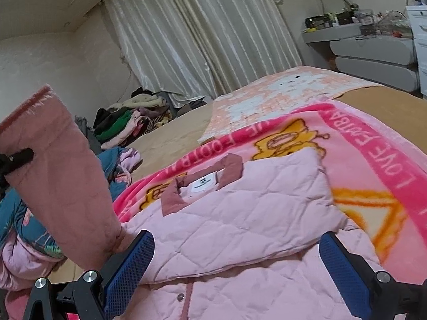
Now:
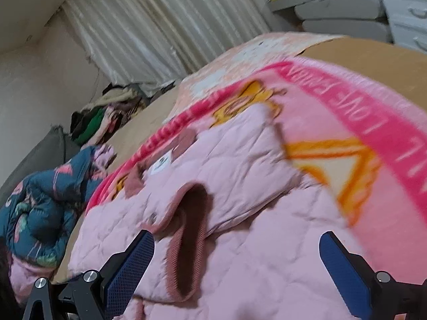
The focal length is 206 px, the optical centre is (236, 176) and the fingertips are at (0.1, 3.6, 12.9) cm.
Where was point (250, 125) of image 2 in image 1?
[306, 169]
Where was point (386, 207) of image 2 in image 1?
[407, 250]
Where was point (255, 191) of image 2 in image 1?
[312, 229]
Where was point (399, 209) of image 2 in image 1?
[417, 252]
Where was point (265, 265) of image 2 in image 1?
[316, 289]
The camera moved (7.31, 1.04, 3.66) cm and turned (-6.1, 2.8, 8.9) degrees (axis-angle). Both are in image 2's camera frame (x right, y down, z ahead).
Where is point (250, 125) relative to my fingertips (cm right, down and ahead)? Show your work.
Match in image 1: (306, 169)
Lens distortion: too large to triangulate
Estimated depth ~ 29.2 cm
Right of the camera ~ 1.9 cm
Down from the camera ~ -7.4 cm
From the fingertips = (right, down, depth) - fingertips = (1.9, -7.4, 29.2) - (0.1, 3.6, 12.9) = (1.8, -11.0, 16.3) cm
Between the fingers? no
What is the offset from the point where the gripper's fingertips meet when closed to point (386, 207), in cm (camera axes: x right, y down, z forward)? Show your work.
Match in image 1: (407, 250)
Lens distortion: too large to triangulate
Estimated depth ~ 16.4 cm
Right of the camera ~ 15.0 cm
Down from the camera ~ 3.1 cm
From the fingertips = (right, down, depth) - fingertips = (15.0, 3.1, 16.4) - (0.1, 3.6, 12.9) = (14.9, -0.5, 3.5) cm
Between the fingers? no
